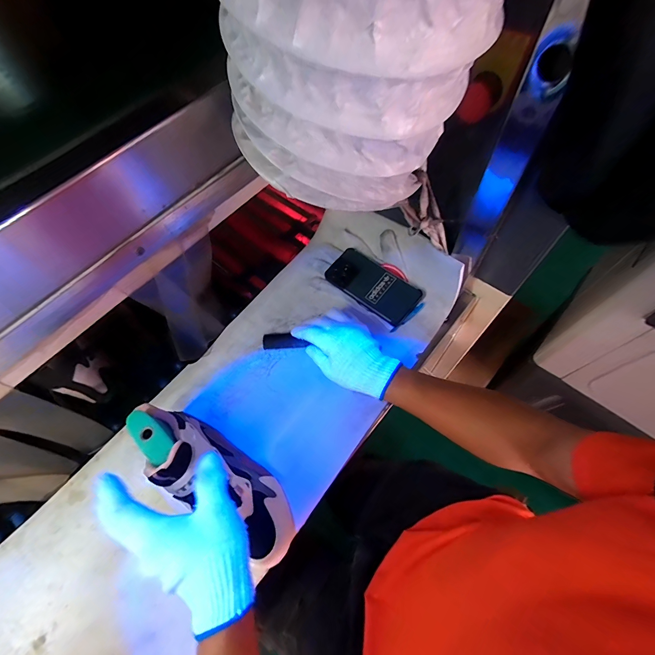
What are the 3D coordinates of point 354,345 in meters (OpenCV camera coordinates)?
(0.039, 0.027, 0.482)

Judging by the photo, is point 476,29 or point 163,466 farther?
point 163,466

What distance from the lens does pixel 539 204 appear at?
36.5cm

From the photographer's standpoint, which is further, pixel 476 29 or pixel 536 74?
pixel 536 74

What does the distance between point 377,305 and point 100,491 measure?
44.0 cm

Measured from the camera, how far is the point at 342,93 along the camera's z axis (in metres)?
0.23

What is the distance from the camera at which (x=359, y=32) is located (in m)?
0.20

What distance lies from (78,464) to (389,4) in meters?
0.65

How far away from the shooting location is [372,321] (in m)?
0.58

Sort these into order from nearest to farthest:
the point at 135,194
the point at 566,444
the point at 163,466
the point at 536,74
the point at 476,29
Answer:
the point at 476,29 → the point at 536,74 → the point at 163,466 → the point at 566,444 → the point at 135,194

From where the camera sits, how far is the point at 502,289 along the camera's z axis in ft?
1.79

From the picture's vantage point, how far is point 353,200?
34.2cm

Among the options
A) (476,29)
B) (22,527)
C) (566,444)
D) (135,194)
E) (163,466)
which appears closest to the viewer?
(476,29)

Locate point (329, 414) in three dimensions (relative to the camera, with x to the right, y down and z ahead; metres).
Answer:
(0.003, 0.134, 0.514)

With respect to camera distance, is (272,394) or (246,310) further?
(246,310)

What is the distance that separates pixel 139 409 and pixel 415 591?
413 mm

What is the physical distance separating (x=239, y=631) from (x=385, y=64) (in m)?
0.46

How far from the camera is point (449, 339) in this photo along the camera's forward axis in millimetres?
740

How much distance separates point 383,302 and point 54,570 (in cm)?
59.8

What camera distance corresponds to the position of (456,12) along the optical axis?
195 millimetres

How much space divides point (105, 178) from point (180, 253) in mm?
333

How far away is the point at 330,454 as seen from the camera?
49.7 centimetres

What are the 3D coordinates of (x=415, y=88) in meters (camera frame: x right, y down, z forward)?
(0.062, -0.168, 0.233)
